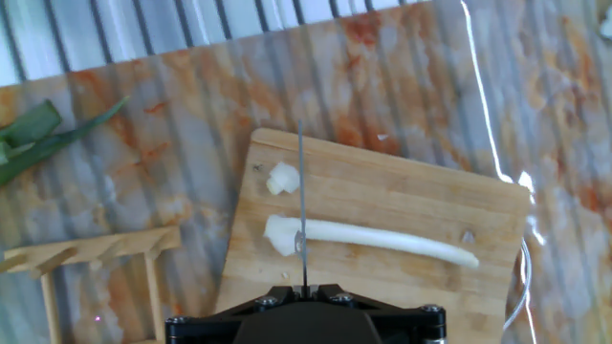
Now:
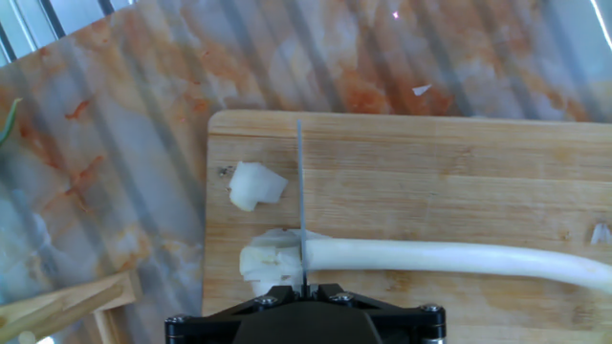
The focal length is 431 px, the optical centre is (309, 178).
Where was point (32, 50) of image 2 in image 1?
[126, 58]
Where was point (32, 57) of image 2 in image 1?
[127, 64]
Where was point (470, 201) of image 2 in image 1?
[402, 208]
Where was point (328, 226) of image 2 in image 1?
[317, 213]
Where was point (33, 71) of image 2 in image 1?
[126, 73]
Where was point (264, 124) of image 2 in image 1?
[287, 142]
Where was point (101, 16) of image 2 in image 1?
[185, 47]
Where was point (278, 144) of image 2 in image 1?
[294, 156]
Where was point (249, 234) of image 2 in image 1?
[267, 211]
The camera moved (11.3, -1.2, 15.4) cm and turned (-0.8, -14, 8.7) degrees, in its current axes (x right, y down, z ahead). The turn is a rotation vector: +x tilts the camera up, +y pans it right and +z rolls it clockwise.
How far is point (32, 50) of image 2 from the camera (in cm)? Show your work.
Same point in image 1: (126, 58)
Lens distortion: small
Corrected for the turn = (126, 58) rotated by (0.8, 14, -8.7) degrees = (225, 80)
Disparity in x = 225 - 32 = 193 px
Pixels from centre = 225 - 309 = -84 px
Depth = (focal length * move right - pixels from centre * move ahead) / disparity = (431 * 11.3 - (-84) * 15.4) / 193 = (4870.3 - (-1293.6)) / 193 = 6163.9 / 193 = 31.9 cm
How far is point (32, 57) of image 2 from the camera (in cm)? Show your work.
Same point in image 1: (127, 64)
Lens distortion: small
Corrected for the turn = (127, 64) rotated by (0.8, 14, -8.7) degrees = (227, 85)
Disparity in x = 227 - 32 = 195 px
Pixels from centre = 227 - 309 = -82 px
Depth = (focal length * move right - pixels from centre * move ahead) / disparity = (431 * 11.3 - (-82) * 15.4) / 195 = (4870.3 - (-1262.8)) / 195 = 6133.1 / 195 = 31.5 cm
